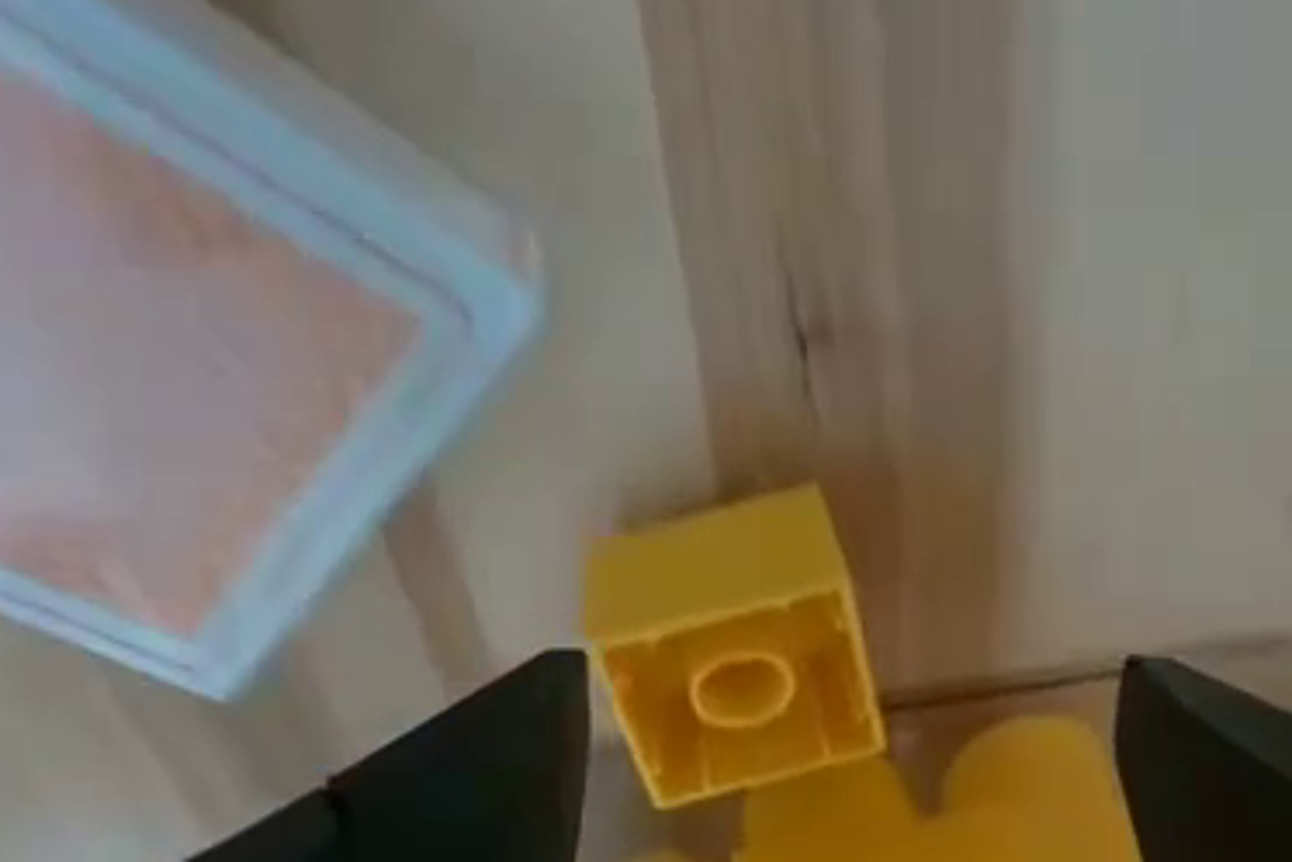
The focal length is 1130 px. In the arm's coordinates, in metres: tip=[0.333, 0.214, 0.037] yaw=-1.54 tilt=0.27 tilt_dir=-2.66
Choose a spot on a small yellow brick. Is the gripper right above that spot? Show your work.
Small yellow brick: at (732, 687)
Where the gripper would land: (801, 504)
Gap right in the image ≈ -0.009 m
Gap up in the image ≈ -0.024 m
Image right, in the arm's axes = (cos(yaw), sin(yaw)) = (cos(-1.54), sin(-1.54)) = (0.031, -1.000)
Image up, in the arm's axes = (-sin(yaw), cos(yaw)) = (1.000, 0.031)
Move = gap right × image right + gap up × image up = -0.009 × (0.031, -1.000) + (-0.024) × (1.000, 0.031) = (-0.024, 0.008) m
Goal = tip + move = (0.333, 0.214) + (-0.024, 0.008) = (0.309, 0.222) m
Length of the move = √((-0.024)² + 0.008²) = 0.025 m
Lined up (within 0.02 m)? 0.025 ≥ 0.02, so no
